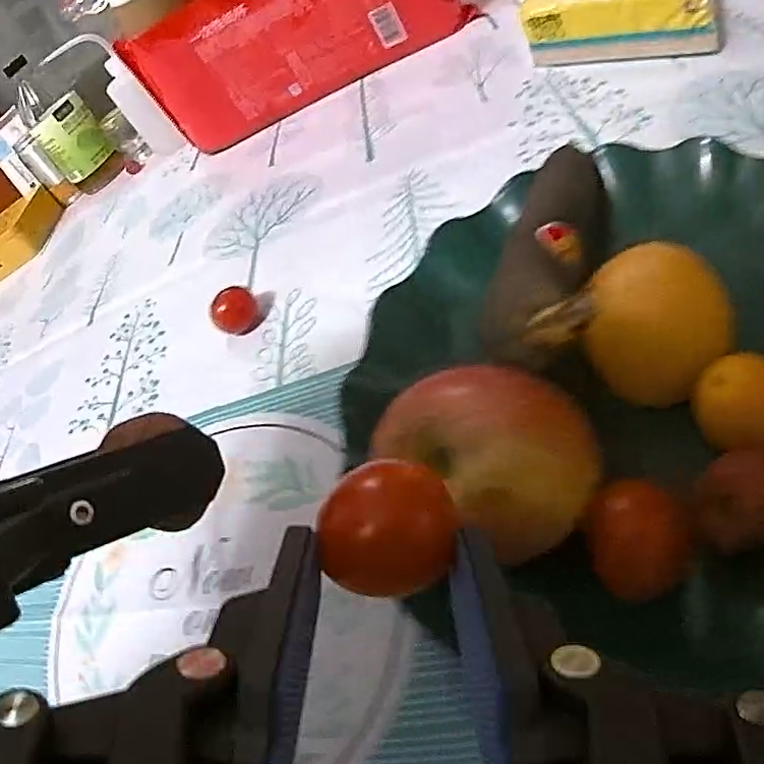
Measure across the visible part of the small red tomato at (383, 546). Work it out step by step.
Physical size ≈ 2.8 cm
Opposite edges: (371, 596), (404, 460)
Size in pixels = √((404 − 371)² + (596 − 460)²) = 140 px
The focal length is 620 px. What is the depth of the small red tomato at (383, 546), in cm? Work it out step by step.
Depth = focal length × physical size / size in pixels = 620 × 2.8 / 140 = 12.4 cm
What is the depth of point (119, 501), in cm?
11.8
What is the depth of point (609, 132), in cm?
32.2
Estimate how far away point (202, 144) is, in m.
0.545
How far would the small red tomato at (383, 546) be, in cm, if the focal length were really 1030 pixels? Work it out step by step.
Depth = focal length × physical size / size in pixels = 1030 × 2.8 / 140 = 20.6 cm
